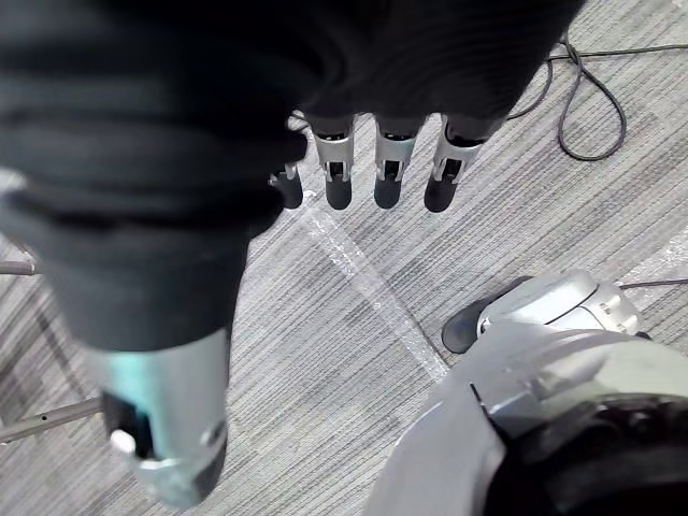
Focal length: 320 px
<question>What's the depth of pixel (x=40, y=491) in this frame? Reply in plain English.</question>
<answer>Along the camera's viewing axis, pixel (x=40, y=491) is 861 millimetres out.</answer>
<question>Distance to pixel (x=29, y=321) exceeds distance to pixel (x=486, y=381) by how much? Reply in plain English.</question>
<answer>The range offset of pixel (x=29, y=321) beyond pixel (x=486, y=381) is 744 millimetres.</answer>
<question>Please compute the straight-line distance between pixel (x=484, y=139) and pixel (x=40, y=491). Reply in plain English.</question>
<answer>The direct distance between pixel (x=484, y=139) and pixel (x=40, y=491) works out to 1299 millimetres.</answer>
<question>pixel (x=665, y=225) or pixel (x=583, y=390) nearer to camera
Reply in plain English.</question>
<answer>Checking pixel (x=665, y=225) against pixel (x=583, y=390), the one with less depth is pixel (x=583, y=390).</answer>
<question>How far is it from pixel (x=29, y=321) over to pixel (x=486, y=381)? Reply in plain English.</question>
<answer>The distance of pixel (x=29, y=321) from pixel (x=486, y=381) is about 1163 millimetres.</answer>
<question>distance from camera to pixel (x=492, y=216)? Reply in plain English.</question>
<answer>From the viewpoint of this photo, pixel (x=492, y=216) is 544 millimetres away.</answer>
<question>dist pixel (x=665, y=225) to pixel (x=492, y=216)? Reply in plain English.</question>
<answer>Taking depth into account, pixel (x=665, y=225) and pixel (x=492, y=216) are 241 millimetres apart.</answer>
